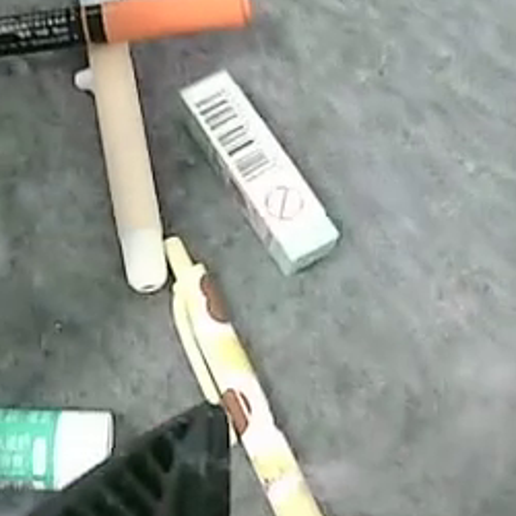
**Question:** Next: overall length of the eraser. No need to be exact.
**Answer:** around 0.06 m

**Question:** Hey, how wide's the eraser? No need to be exact.
**Answer:** around 0.02 m

**Question:** Depth estimate for the yellow pen, please. No need to be exact.
**Answer:** around 0.24 m

